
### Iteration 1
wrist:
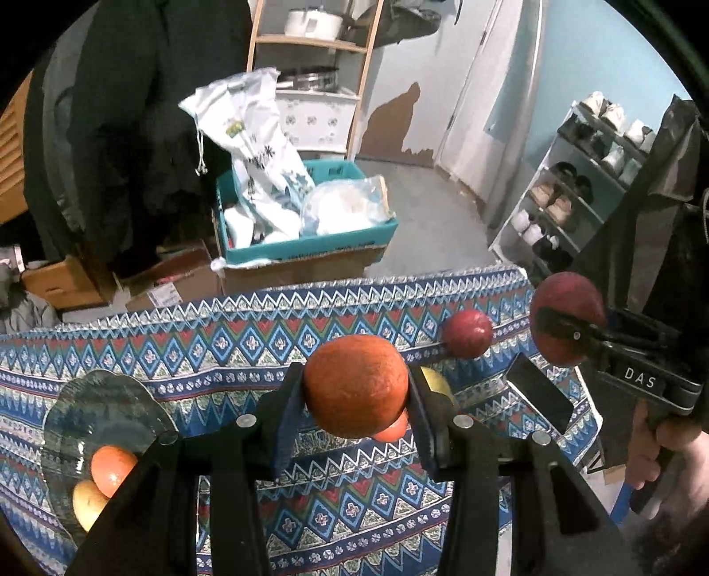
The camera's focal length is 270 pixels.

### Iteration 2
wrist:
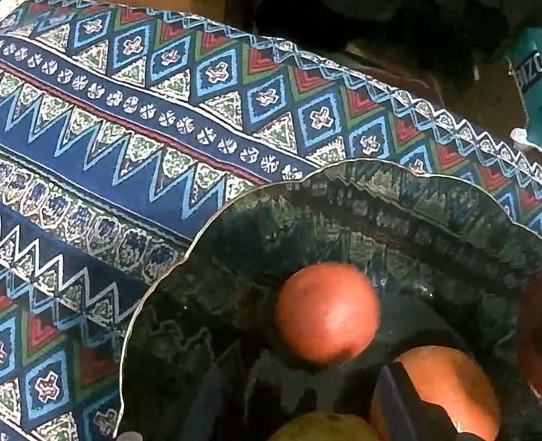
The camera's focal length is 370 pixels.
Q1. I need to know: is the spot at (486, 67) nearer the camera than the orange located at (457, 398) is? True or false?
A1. False

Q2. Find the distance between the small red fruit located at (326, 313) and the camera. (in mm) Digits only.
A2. 140

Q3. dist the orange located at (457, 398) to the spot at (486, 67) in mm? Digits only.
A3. 554

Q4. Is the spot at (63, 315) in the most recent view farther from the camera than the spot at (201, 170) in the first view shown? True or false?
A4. False

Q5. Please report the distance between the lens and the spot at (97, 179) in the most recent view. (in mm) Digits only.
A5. 200

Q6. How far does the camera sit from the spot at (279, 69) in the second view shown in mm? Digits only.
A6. 232

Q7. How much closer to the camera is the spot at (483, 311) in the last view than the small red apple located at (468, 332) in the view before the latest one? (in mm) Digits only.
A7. 144

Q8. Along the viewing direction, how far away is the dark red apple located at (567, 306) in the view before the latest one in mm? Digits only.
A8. 146

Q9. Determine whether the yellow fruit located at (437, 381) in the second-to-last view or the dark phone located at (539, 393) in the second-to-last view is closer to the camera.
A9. yellow fruit

